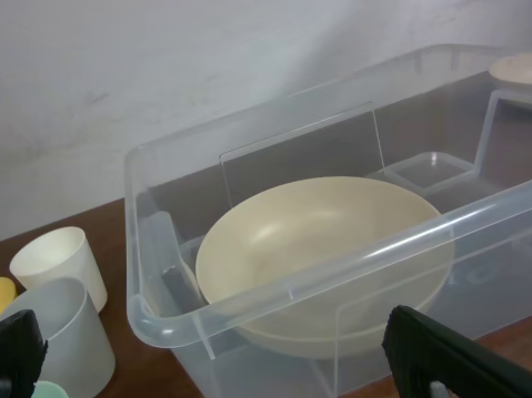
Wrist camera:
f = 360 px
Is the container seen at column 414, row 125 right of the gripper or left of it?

I'd say right.

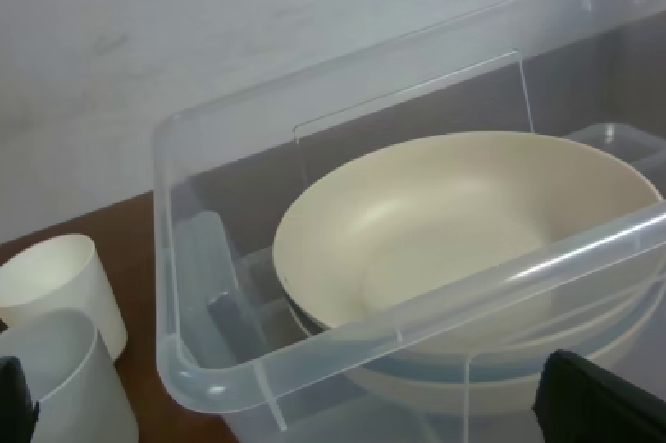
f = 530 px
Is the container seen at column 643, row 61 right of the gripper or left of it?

I'd say right.

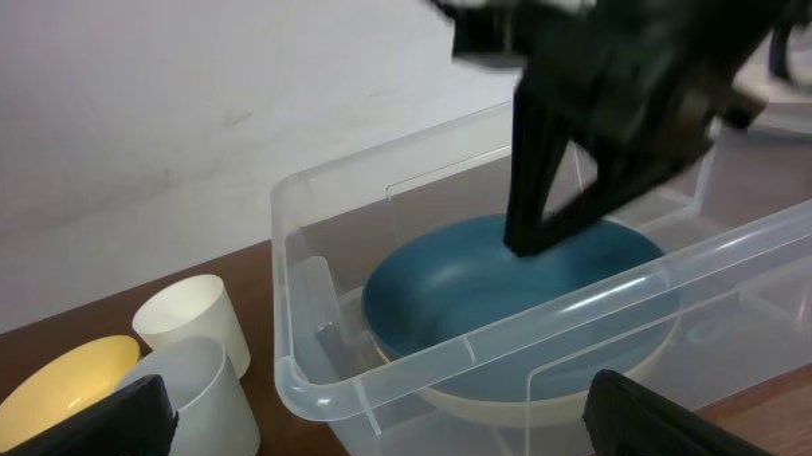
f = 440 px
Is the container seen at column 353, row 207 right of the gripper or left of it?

I'd say left.

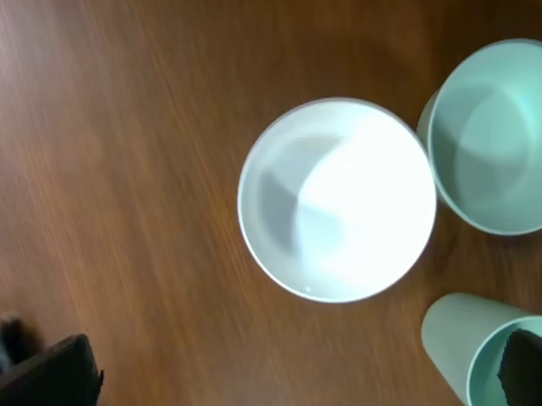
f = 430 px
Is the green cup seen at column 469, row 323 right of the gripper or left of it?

I'd say right.

